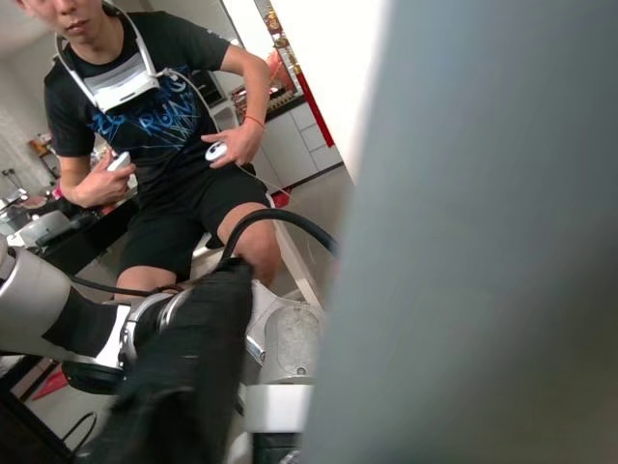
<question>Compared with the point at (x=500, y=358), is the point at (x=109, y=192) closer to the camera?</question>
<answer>No.</answer>
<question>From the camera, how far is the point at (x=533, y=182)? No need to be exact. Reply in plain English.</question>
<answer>The point at (x=533, y=182) has a depth from the camera of 8 centimetres.</answer>
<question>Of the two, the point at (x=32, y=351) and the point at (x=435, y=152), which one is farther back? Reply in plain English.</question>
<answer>In terms of distance to the camera, between the point at (x=32, y=351) and the point at (x=435, y=152) the larger belongs to the point at (x=32, y=351).</answer>
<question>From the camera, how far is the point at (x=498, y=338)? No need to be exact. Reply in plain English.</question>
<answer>The point at (x=498, y=338) has a depth from the camera of 8 centimetres.</answer>
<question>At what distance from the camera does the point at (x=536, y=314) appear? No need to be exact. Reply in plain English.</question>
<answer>By my estimate, the point at (x=536, y=314) is 8 centimetres from the camera.</answer>
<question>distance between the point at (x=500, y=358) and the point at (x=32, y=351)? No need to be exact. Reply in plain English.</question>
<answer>In the real scene, the point at (x=500, y=358) and the point at (x=32, y=351) are separated by 34 centimetres, point to point.</answer>
